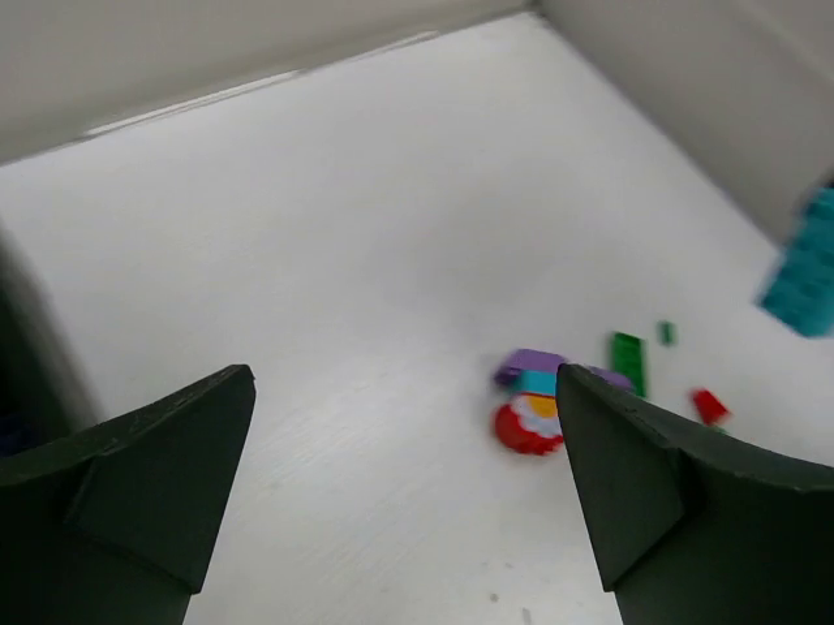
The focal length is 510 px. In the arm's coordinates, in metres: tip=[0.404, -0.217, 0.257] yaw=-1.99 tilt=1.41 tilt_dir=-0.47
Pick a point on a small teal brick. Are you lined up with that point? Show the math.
Small teal brick: pixel (540, 383)
Spot straight below the gripper: (321, 509)
Gap right in the picture ≈ 0.164 m
Gap up in the picture ≈ 0.098 m
Picture right, in the arm's axes = (cos(yaw), sin(yaw)) = (cos(-1.99), sin(-1.99)) = (-0.407, -0.913)
Picture up, in the arm's axes = (-sin(yaw), cos(yaw)) = (0.913, -0.407)
Move = gap right * picture right + gap up * picture up = 0.164 * (-0.407, -0.913) + 0.098 * (0.913, -0.407) = (0.023, -0.190) m
Goal = tip + move = (0.404, -0.217) + (0.023, -0.190) = (0.427, -0.407) m
Distance to move = sqrt(0.023^2 + (-0.190)^2) = 0.191 m
Lined up (within 0.02 m)? 0.191 >= 0.02, so no
